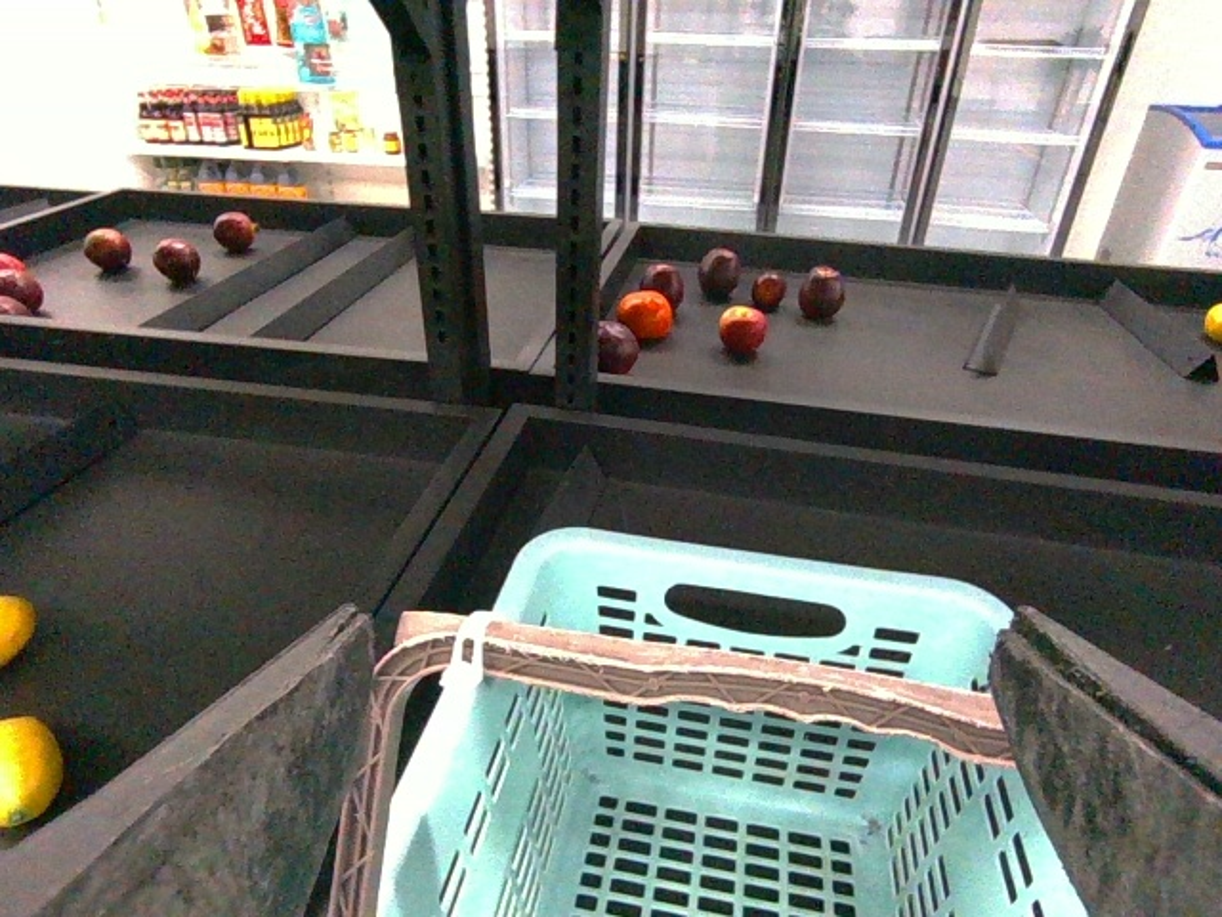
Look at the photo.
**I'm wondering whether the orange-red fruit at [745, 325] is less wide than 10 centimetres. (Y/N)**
Y

